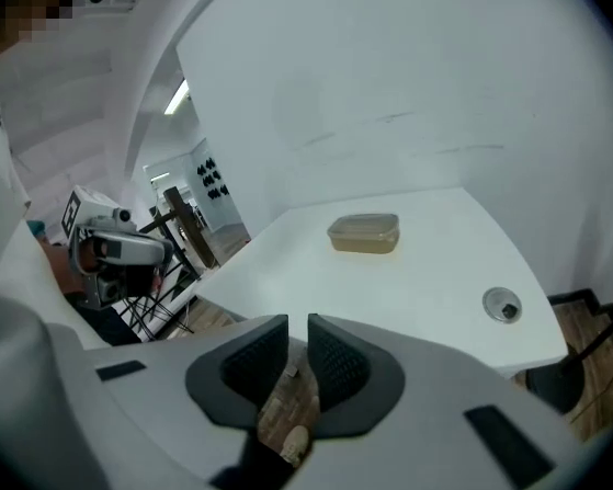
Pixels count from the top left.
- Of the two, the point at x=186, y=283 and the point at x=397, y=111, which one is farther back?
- The point at x=186, y=283.
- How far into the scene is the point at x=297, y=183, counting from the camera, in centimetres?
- 77.2cm.
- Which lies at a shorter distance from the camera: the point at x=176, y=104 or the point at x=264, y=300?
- The point at x=264, y=300.
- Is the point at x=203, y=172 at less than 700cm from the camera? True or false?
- True.
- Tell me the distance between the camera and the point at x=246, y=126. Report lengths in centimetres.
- 69.5cm.
